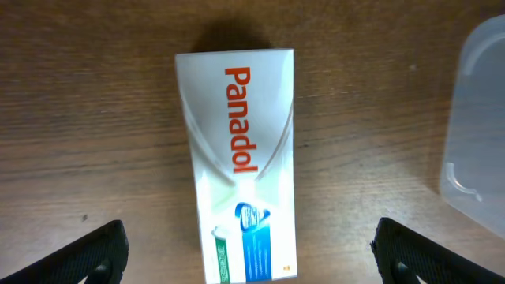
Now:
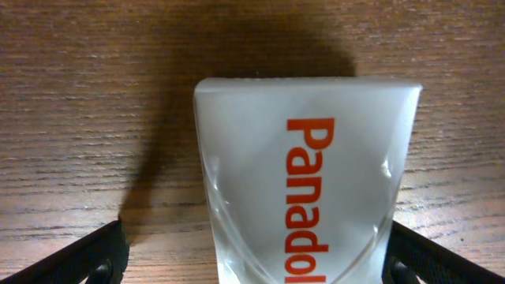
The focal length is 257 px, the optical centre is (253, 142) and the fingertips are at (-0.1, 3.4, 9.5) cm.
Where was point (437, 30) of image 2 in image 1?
[317, 26]
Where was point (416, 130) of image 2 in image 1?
[317, 88]
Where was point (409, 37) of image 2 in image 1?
[302, 31]
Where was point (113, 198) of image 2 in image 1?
[123, 141]
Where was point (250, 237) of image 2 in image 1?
[210, 141]
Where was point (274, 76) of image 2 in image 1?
[219, 50]
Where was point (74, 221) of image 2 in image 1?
[96, 160]
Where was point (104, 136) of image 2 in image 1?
[118, 97]
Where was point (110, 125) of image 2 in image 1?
[123, 90]
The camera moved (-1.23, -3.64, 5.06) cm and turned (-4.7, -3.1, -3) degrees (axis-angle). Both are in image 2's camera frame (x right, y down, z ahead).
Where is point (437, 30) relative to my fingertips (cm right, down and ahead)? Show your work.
Match in image 1: (317, 26)
Lens distortion: small
Corrected for the turn = (317, 26) rotated by (4.7, 3.1, 3) degrees = (342, 2)
Shift in x = 342 - 437 = -95 px
Pixels from centre = 342 - 253 = 89 px
Depth = (focal length * move right - pixels from centre * move ahead) / shift = (257 * (-1.23) - 89 * 5.06) / (-95) = (-316.11 - 450.34) / (-95) = -766.45 / (-95) = 8.1 cm
Right of the camera ≈ 5.9 cm
Down from the camera ≈ -3.6 cm
From the fingertips = (right, down, depth) - fingertips = (5.9, -3.6, 8.1) - (-0.1, 3.4, 9.5) = (6.0, -7.0, -1.4) cm
Would the fingertips close on that exact spot? no
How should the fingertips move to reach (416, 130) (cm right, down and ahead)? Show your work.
Match in image 1: (317, 88)
Lens distortion: small
Corrected for the turn = (317, 88) rotated by (4.7, 3.1, 3) degrees = (337, 68)
Shift in x = 337 - 416 = -79 px
Pixels from centre = 337 - 253 = 84 px
Depth = (focal length * move right - pixels from centre * move ahead) / shift = (257 * (-1.23) - 84 * 5.06) / (-79) = (-316.11 - 425.04) / (-79) = -741.15 / (-79) = 9.4 cm
Right of the camera = (x - centre x) * depth / focal length = (416 - 253) * 9.4 / 257 = 6.0 cm
Down from the camera = (y - centre y) * depth / focal length = (130 - 142) * 9.4 / 257 = -0.4 cm
From the fingertips = (right, down, depth) - fingertips = (6.0, -0.4, 9.4) - (-0.1, 3.4, 9.5) = (6.1, -3.8, -0.1) cm
Would the fingertips close on that exact spot? no
